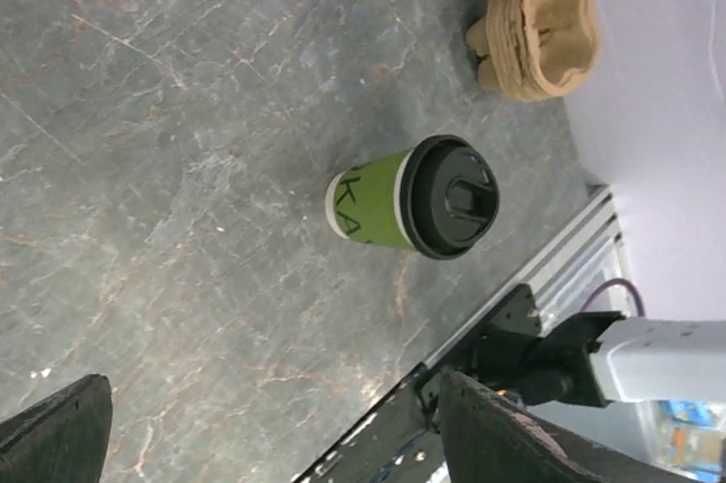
Seen from the camera, to align the gripper with the lid, should I move the lid right or left? Format: JSON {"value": "left"}
Suppose a hand presses on the camera-view right side of the lid and shoves it sideways; will the lid go toward the gripper or away from the gripper? Format: JSON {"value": "toward the gripper"}
Measuring the gap starting at the gripper and ending at the green cup, which direction would the ruler point, from the camera's view, left or right? Format: JSON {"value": "right"}
